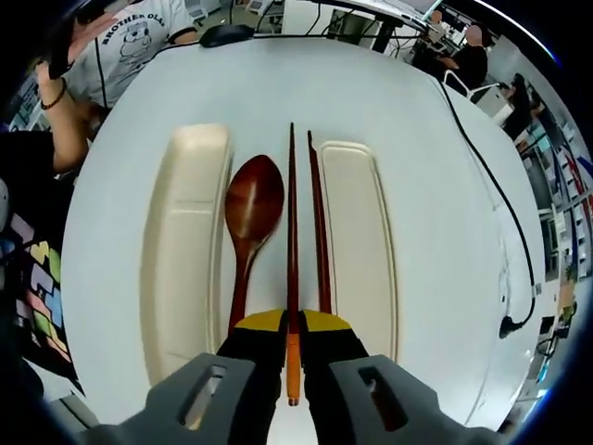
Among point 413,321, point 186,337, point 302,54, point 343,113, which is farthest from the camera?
point 302,54

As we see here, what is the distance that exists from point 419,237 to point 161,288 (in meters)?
0.21

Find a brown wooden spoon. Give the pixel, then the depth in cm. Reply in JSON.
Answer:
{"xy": [250, 218], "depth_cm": 12.2}

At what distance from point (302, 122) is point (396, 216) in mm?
119

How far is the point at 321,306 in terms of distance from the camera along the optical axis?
122mm

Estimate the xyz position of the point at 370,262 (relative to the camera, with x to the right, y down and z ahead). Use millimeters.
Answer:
(56, 30, 135)

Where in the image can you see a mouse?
(227, 34)

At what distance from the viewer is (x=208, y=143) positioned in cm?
14.7

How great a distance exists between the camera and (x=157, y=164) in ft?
0.46

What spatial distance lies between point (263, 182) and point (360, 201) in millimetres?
77

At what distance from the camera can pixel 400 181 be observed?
0.527 feet

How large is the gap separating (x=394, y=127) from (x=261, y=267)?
0.20 meters

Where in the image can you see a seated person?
[130,42]

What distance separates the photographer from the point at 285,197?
0.14 m

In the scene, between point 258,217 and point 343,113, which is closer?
point 258,217

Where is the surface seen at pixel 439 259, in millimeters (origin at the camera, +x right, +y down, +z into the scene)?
(136, 35, 144)

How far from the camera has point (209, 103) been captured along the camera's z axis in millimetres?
165

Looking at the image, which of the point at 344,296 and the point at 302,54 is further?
the point at 302,54

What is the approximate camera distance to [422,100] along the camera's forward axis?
219 mm

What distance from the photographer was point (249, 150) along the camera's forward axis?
0.15 m
